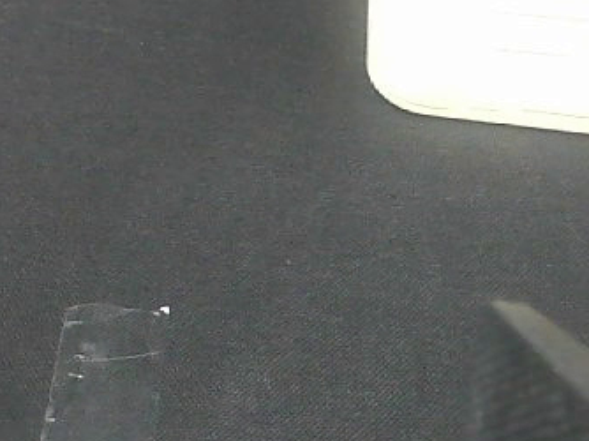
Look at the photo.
Q: Let me know whether point (216, 404) is farther from the camera than 19 cm. Write 1 for yes and 0 for no.
A: 1
Q: Tell me how far it is between point (439, 327) and point (140, 212).
A: It comes to 14.5 cm.
Q: Work out how far point (9, 438) is from point (452, 369).
A: approx 18.4 cm
